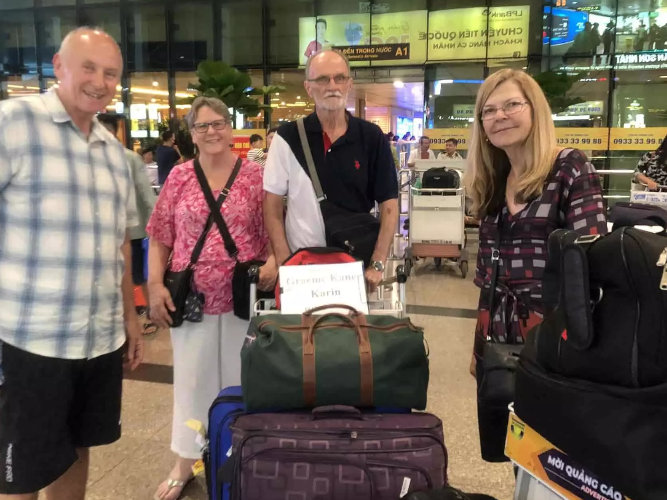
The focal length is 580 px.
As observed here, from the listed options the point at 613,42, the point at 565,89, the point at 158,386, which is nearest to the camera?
the point at 158,386

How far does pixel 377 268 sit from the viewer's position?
241 centimetres

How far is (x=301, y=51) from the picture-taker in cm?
1470

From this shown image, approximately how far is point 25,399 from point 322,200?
129 cm

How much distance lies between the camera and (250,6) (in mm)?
14795

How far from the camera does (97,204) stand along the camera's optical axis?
1743 millimetres

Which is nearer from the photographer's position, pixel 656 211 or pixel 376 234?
pixel 656 211

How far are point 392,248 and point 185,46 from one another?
13857 mm

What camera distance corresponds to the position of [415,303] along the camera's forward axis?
5656 millimetres

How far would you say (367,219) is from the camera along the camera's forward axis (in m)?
2.45

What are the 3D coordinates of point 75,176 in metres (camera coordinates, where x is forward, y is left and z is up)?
(1.67, 0.76, 0.22)

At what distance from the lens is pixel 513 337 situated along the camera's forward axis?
1.77 meters

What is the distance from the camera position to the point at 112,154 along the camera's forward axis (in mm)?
1847

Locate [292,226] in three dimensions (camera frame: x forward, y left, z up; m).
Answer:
(2.47, 0.18, 0.10)

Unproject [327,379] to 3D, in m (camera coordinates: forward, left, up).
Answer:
(1.69, 0.02, -0.38)

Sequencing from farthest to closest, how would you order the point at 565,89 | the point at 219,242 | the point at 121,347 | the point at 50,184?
1. the point at 565,89
2. the point at 219,242
3. the point at 121,347
4. the point at 50,184

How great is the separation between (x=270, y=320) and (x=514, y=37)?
523 inches

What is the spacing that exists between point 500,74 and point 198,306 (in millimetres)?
1460

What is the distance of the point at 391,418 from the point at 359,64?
43.7 feet

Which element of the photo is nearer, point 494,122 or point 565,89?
point 494,122

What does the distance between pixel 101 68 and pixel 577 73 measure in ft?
42.2

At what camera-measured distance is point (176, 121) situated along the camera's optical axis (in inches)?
326

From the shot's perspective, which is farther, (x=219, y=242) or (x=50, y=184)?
(x=219, y=242)
